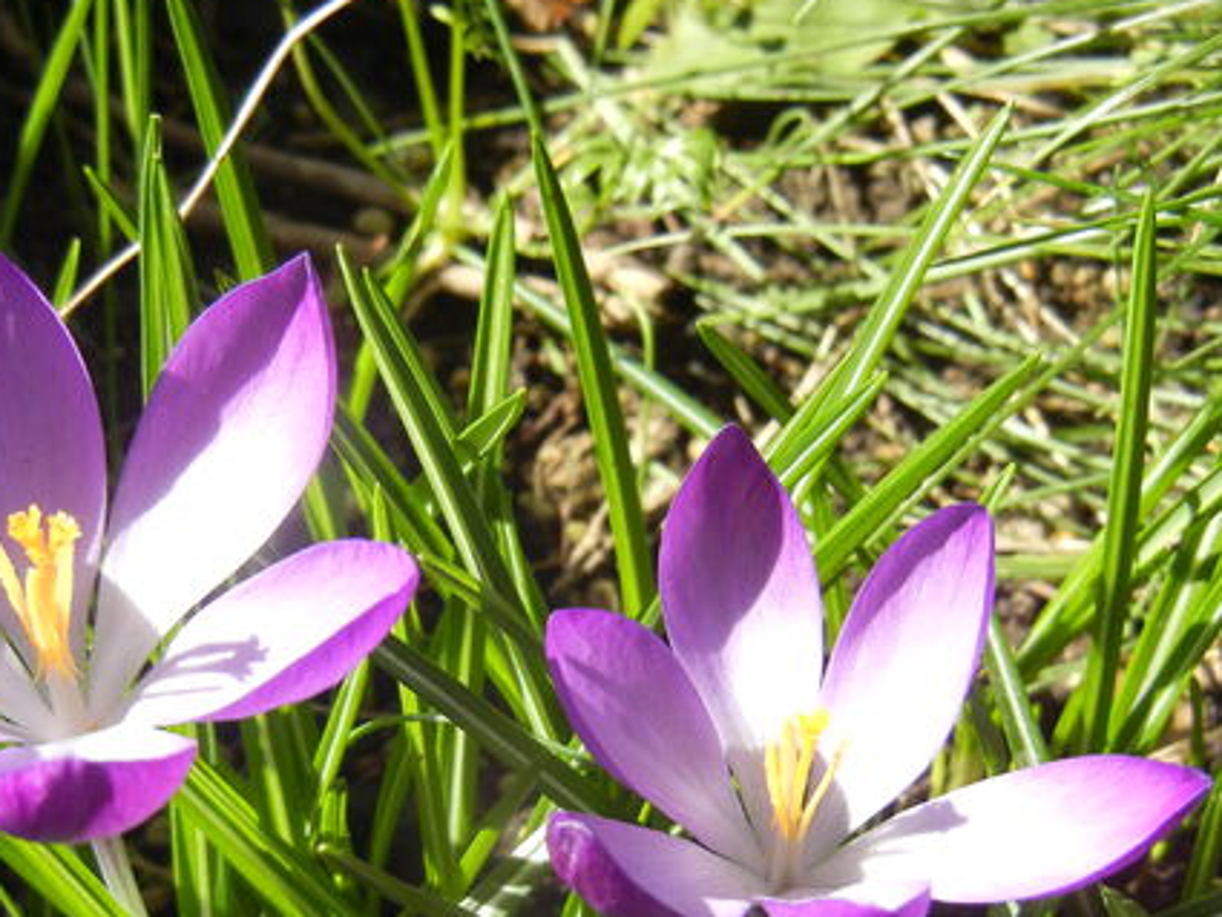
- How wide does the hand have to open to take the purple petal at [214, 461]?
- 1.5 centimeters.
- What is the longest dimension of the purple petal at [214, 461]?
- 4.2 centimeters.
- Give the 3D distance separating the purple petal at [214, 461] and the green grass blade at [1125, 481].
- 8.5 centimeters.
